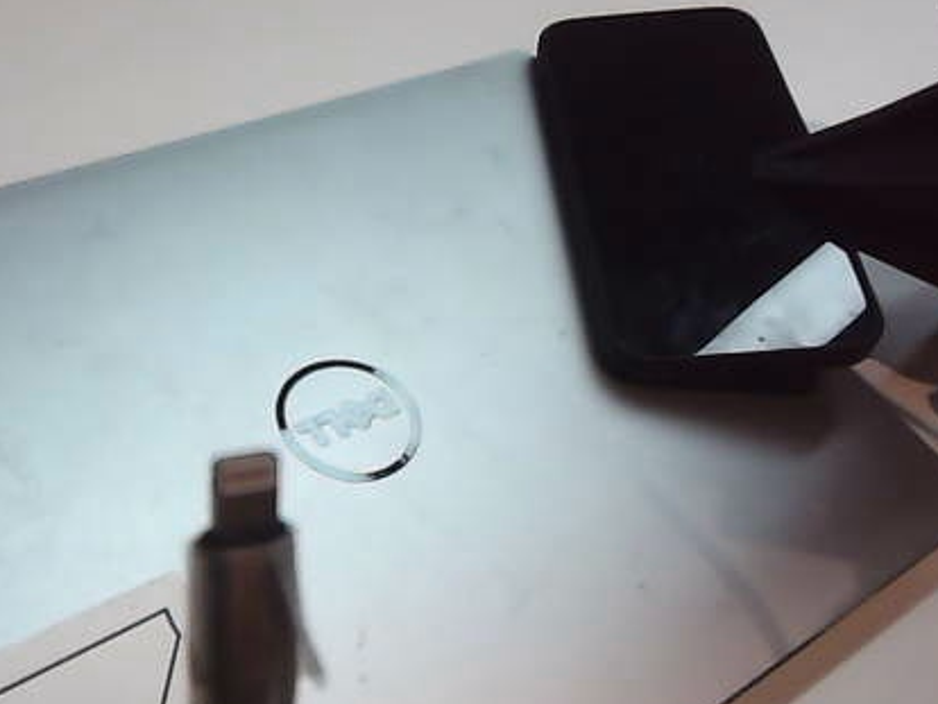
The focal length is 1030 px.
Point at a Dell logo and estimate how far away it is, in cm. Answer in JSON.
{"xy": [350, 422], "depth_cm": 28.1}
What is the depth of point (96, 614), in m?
0.235
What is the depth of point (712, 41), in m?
0.407
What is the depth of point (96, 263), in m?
0.294
